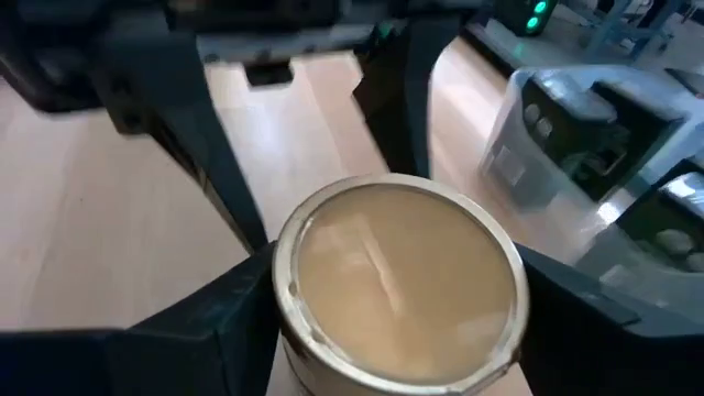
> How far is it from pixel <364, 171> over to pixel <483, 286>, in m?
Estimated: 0.202 m.
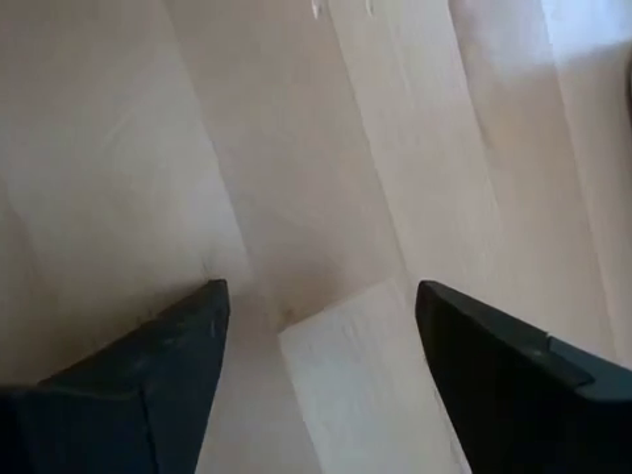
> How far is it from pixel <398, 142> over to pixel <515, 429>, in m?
Estimated: 0.089 m.
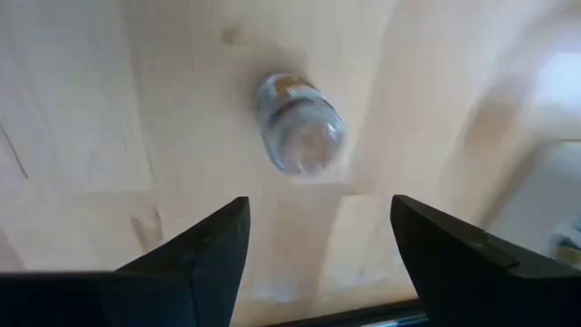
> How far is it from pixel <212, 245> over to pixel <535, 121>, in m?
Estimated: 0.270 m.
